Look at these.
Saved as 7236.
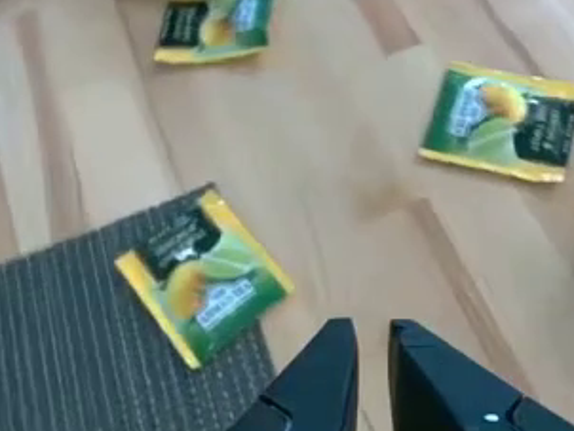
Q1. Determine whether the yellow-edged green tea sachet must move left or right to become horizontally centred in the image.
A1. Left.

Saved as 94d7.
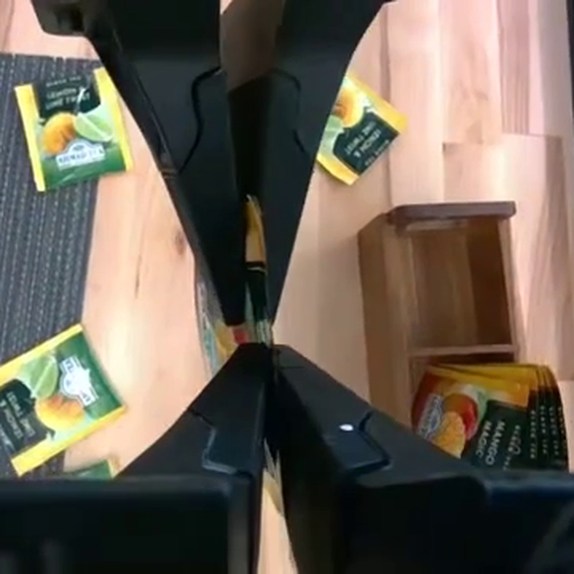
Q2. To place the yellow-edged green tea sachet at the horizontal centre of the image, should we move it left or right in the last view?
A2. Right.

